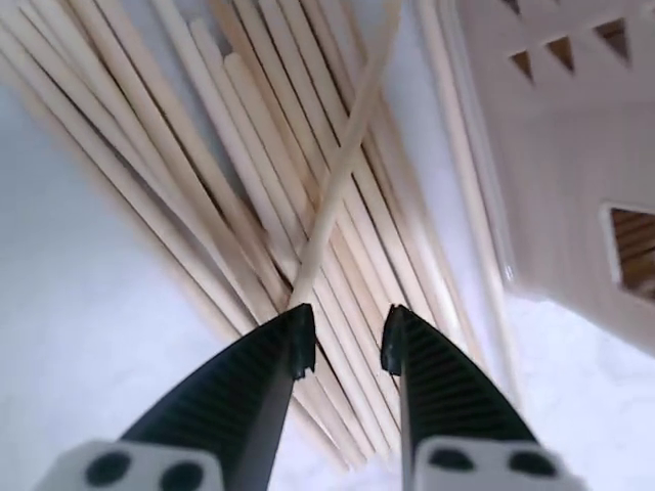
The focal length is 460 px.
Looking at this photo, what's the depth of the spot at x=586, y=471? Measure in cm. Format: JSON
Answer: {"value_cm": 20.2}
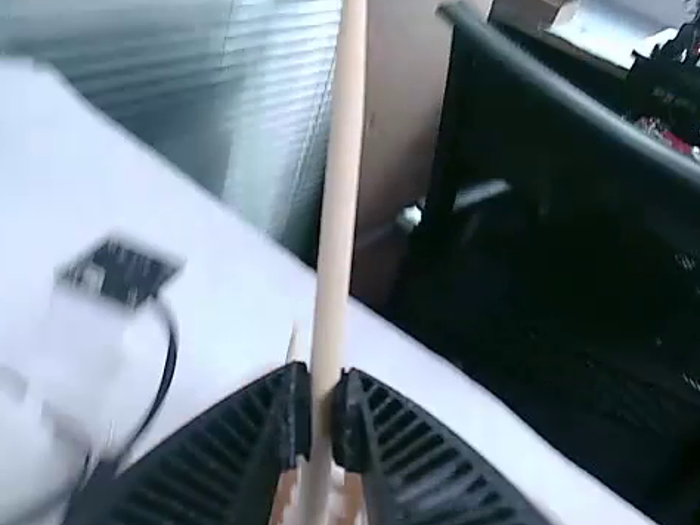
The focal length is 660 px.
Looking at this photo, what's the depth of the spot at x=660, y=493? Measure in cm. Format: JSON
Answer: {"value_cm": 73.3}
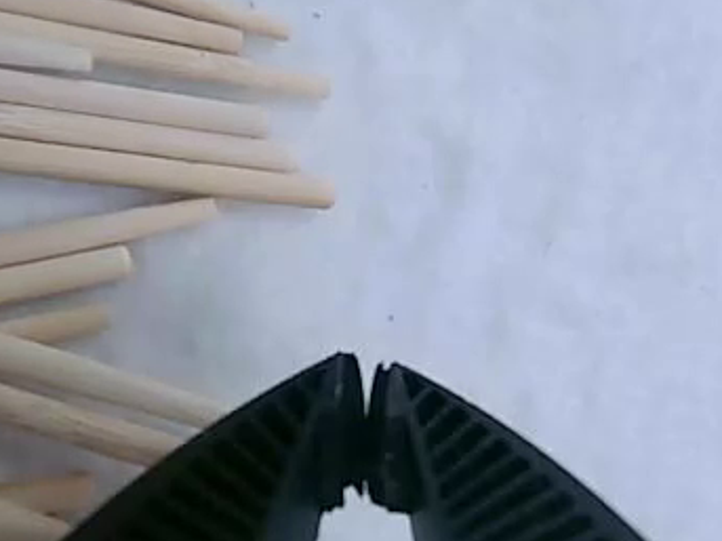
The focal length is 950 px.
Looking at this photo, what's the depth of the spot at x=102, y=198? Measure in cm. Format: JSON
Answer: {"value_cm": 15.8}
